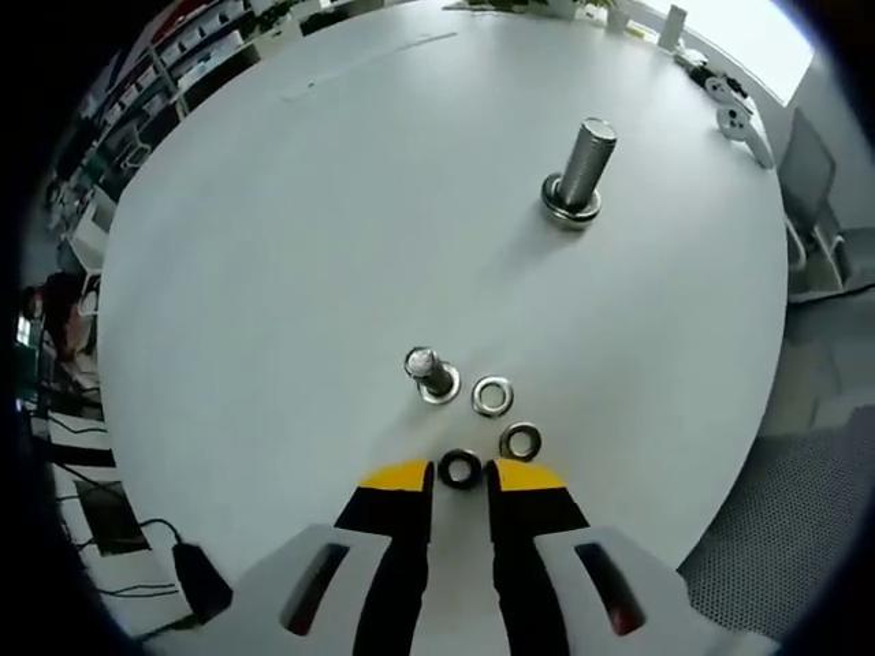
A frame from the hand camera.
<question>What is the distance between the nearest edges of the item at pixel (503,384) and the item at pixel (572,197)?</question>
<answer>8.8 centimeters</answer>
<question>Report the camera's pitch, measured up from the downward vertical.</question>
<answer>17 degrees</answer>
